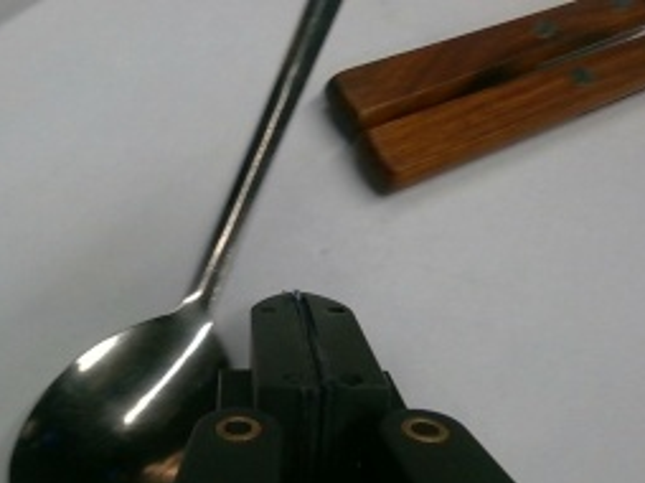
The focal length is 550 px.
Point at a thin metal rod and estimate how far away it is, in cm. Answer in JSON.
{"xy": [247, 176], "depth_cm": 13.4}
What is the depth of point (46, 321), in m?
0.118
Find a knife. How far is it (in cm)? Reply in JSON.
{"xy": [440, 136], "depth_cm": 12.9}
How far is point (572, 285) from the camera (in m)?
0.128
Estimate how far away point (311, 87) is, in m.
0.146
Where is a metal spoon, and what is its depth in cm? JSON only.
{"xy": [105, 433], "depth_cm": 8.7}
